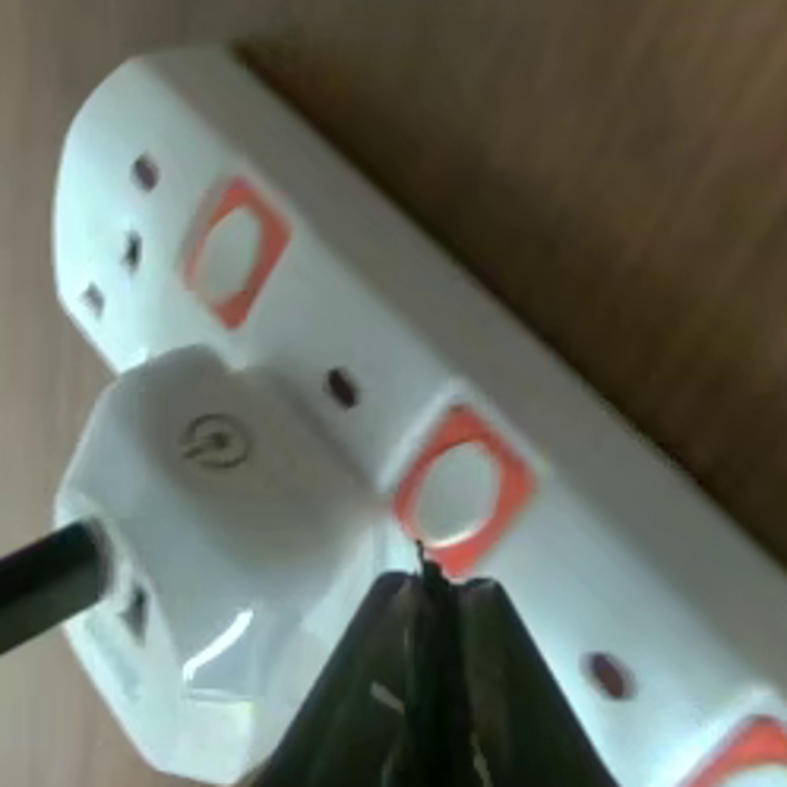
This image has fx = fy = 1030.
the orange-rimmed switch seen at (466, 485) depth ... 14 cm
